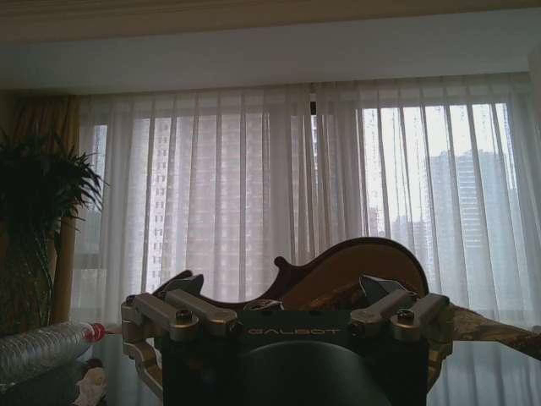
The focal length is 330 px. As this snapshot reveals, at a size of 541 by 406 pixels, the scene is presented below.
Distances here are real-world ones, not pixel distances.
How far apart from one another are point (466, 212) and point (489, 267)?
413mm

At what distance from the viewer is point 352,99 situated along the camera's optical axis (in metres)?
2.657

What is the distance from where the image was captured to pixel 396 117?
2.595 m

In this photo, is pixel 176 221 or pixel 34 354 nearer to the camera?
pixel 34 354

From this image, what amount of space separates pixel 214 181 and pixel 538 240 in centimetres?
241.2

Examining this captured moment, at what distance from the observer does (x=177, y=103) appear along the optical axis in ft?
8.995

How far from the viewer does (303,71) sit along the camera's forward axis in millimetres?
2318

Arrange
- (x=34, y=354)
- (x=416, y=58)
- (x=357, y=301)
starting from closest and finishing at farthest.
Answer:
(x=34, y=354) < (x=357, y=301) < (x=416, y=58)

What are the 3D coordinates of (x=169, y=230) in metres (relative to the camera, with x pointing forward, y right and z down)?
(2.560, -0.751, 0.198)

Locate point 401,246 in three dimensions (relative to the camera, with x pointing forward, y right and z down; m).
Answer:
(1.829, 0.752, 0.231)

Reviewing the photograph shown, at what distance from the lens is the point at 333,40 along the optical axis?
6.355 feet

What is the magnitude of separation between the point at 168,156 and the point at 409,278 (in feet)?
6.436

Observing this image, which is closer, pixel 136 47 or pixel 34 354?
pixel 34 354

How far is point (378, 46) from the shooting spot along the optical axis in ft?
6.609

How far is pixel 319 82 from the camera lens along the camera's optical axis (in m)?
2.488

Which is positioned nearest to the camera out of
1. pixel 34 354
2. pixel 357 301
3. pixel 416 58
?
pixel 34 354

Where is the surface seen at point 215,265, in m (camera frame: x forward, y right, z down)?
(2.488, -0.386, 0.453)

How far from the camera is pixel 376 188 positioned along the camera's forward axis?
8.232 ft

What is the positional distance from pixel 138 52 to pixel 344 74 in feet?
4.576

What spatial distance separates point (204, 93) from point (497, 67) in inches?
84.63

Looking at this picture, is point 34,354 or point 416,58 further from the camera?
point 416,58

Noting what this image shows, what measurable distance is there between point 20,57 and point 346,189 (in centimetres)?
235.4

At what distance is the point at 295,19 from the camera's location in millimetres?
1778
